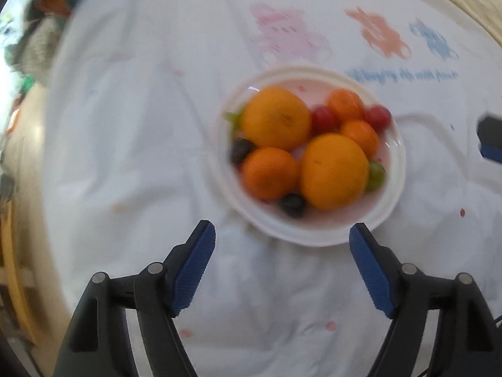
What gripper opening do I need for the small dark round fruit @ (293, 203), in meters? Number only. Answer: 0.022
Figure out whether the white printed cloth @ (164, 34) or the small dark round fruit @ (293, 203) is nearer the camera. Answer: small dark round fruit
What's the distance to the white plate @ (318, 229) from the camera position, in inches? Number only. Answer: 7.0
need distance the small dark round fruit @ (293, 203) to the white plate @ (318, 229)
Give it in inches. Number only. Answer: 1.2
